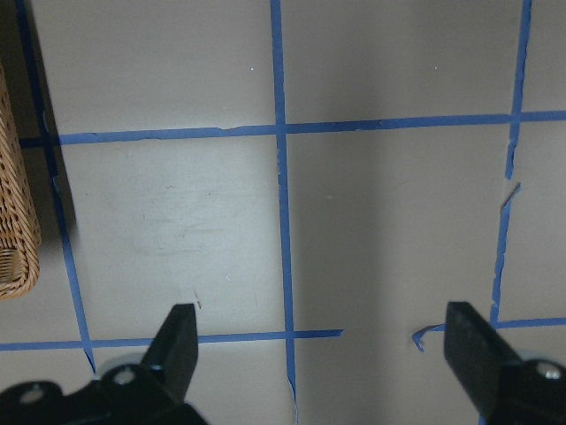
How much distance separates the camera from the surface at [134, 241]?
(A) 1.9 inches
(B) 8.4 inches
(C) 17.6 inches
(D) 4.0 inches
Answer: C
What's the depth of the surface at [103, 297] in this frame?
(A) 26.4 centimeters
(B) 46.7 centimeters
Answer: B
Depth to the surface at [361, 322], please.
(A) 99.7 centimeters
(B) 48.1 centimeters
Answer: B
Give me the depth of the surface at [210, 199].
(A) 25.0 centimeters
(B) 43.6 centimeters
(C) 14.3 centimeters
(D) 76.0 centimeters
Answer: B
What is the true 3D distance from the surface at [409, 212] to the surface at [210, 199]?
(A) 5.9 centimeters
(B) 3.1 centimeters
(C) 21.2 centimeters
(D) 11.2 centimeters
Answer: C
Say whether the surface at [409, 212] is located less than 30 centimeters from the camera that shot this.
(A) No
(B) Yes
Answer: A
